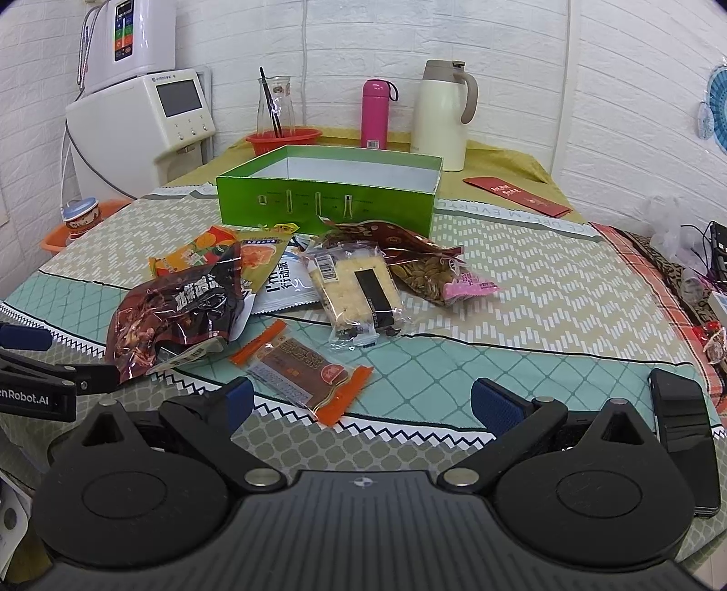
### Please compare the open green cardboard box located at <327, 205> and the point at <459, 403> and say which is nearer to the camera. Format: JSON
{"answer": "point at <459, 403>"}

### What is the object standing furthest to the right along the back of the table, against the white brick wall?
It is a pale jug-like flask with a grey lid and handle.

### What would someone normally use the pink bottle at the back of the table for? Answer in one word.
Drinking

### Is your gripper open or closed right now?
It is open.

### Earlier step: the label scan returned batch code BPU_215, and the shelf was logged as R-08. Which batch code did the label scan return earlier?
BPU_215

